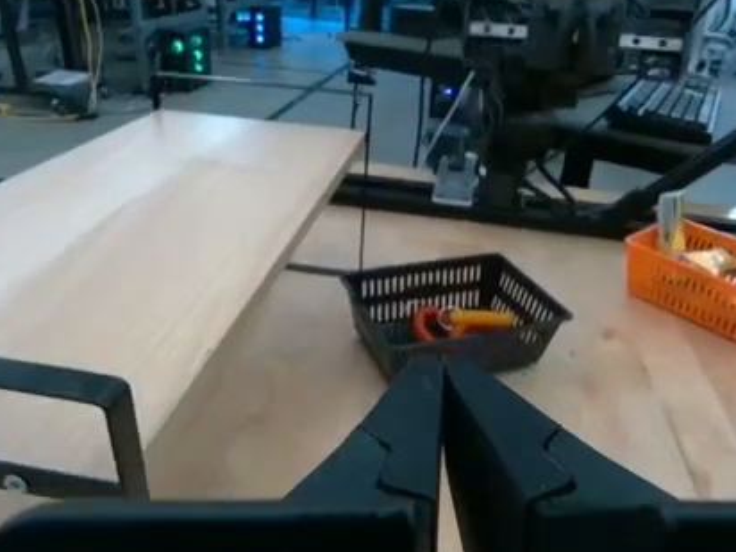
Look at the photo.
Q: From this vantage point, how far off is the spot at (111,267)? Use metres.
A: 0.279 metres.
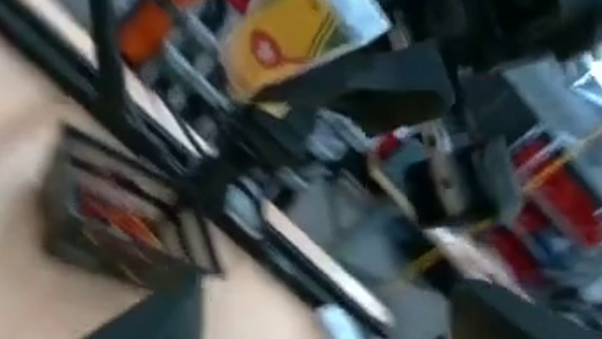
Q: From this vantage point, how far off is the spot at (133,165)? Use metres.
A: 0.501 metres.
